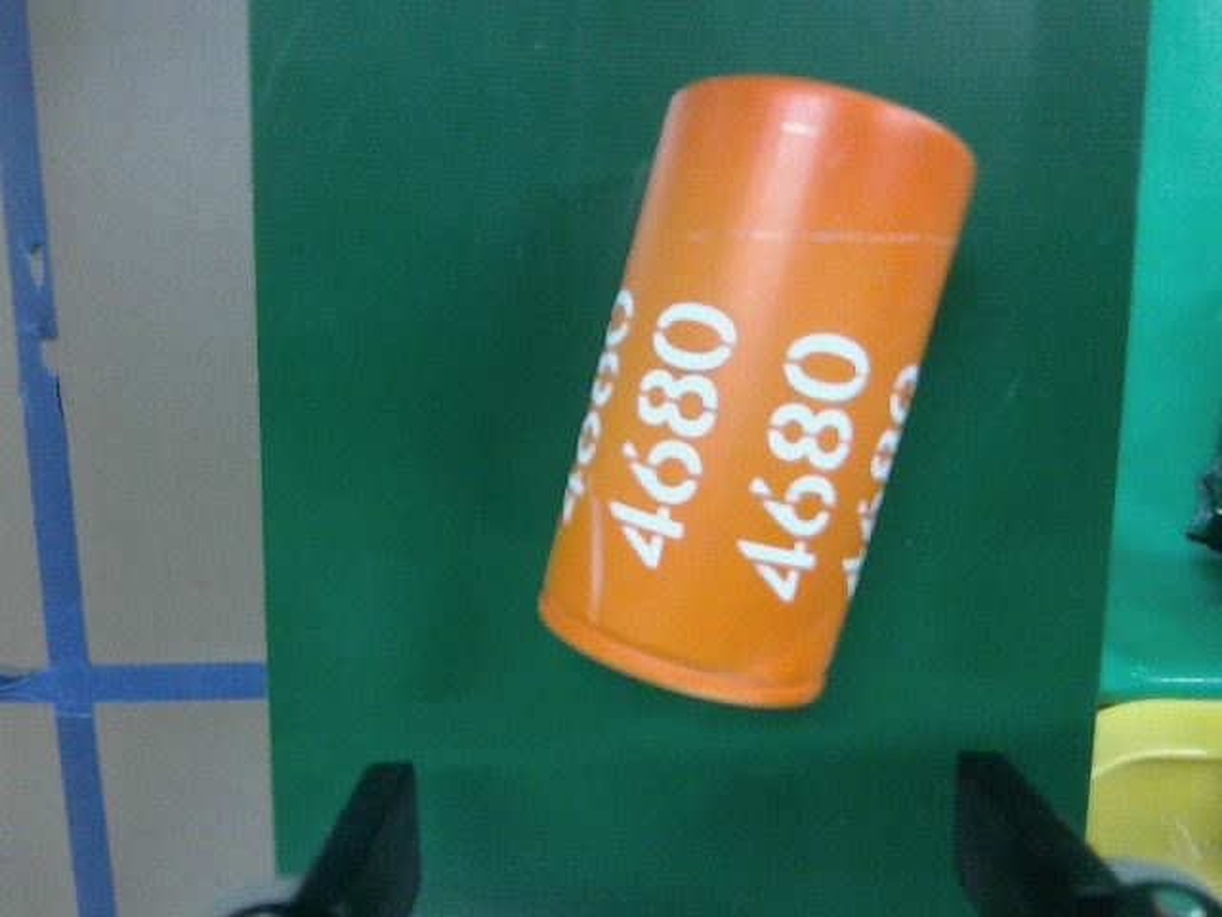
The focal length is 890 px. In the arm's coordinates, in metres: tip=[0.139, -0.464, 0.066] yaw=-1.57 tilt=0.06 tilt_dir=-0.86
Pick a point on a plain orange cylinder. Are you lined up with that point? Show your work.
Plain orange cylinder: at (804, 211)
Going straight down, the gripper lands at: (680, 777)
Offset right in the image: about 0.014 m
Offset up in the image: about 0.092 m
Image right, in the arm's axes = (cos(yaw), sin(yaw)) = (cos(-1.57), sin(-1.57)) = (0.001, -1.000)
Image up, in the arm's axes = (-sin(yaw), cos(yaw)) = (1.000, 0.001)
Move = offset right * image right + offset up * image up = 0.014 * (0.001, -1.000) + 0.092 * (1.000, 0.001) = (0.092, -0.014) m
Target = tip + move = (0.139, -0.464) + (0.092, -0.014) = (0.231, -0.478) m
Length of the move = sqrt(0.092^2 + (-0.014)^2) = 0.093 m
Lined up (within 0.02 m)? 0.093 >= 0.02, so no
